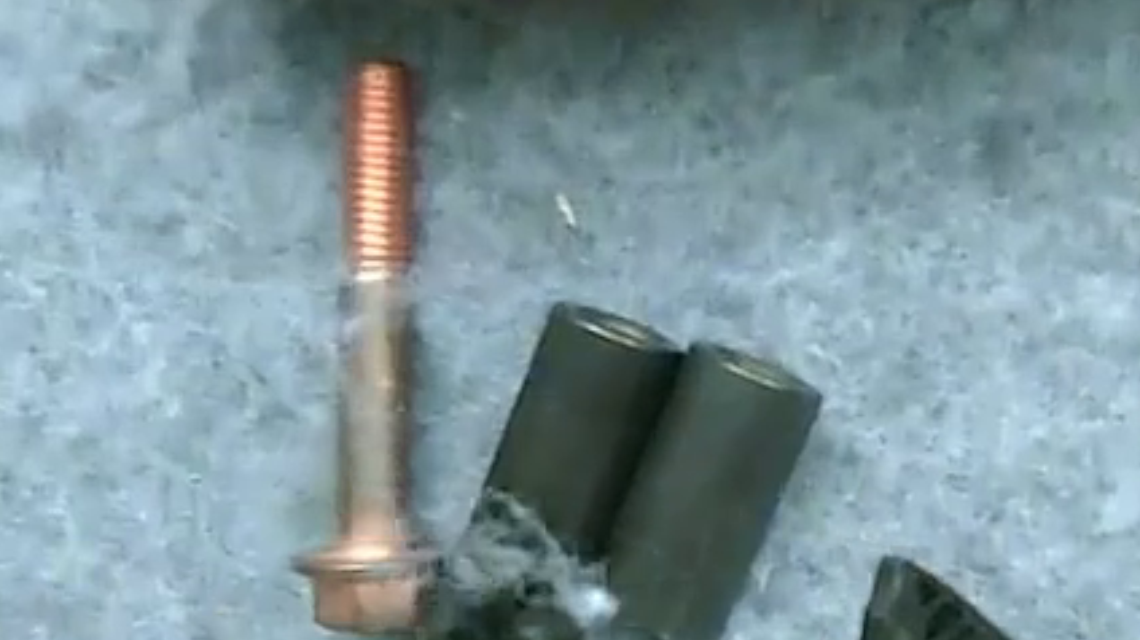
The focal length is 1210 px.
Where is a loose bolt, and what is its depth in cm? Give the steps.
Location: (372, 369)
Edges: (359, 633), (414, 117)
Span in the image = sqrt((414 - 359)**2 + (633 - 117)**2) = 519 px
Physical span ~ 6.8 cm
Depth = focal length * physical span / span in the image = 1210 * 6.8 / 519 = 15.9 cm
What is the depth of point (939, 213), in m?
0.15
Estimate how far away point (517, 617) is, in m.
0.11
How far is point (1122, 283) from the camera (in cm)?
14.5
